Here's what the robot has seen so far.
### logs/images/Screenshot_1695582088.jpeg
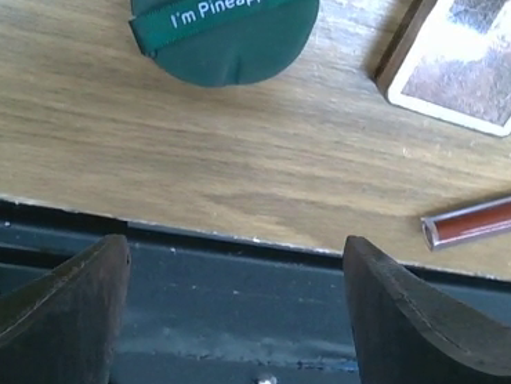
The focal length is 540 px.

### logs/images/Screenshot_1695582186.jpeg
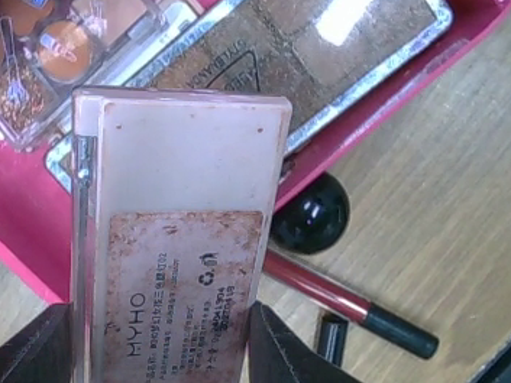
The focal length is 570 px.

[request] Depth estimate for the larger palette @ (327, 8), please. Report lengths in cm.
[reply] 18.2 centimetres
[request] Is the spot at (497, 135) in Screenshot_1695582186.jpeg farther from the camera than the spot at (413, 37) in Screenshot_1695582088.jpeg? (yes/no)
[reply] yes
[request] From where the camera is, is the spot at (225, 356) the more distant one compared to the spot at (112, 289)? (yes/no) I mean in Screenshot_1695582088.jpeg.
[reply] yes
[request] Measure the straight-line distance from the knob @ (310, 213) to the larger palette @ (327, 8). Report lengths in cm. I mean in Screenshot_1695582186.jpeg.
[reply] 6.3 centimetres
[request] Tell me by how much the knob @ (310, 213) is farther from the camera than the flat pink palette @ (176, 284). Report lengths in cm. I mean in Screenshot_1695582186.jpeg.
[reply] 5.9 centimetres
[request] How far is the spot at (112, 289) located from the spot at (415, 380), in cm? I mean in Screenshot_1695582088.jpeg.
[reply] 8.0 centimetres
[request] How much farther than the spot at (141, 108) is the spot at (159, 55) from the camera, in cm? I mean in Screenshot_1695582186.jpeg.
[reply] 6.6 centimetres
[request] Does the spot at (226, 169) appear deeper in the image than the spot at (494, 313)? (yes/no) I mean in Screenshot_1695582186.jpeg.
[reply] no
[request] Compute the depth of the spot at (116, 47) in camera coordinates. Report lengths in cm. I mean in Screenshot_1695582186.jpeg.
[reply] 18.2 centimetres
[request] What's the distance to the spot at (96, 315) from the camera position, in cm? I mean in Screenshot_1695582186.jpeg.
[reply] 12.7 centimetres
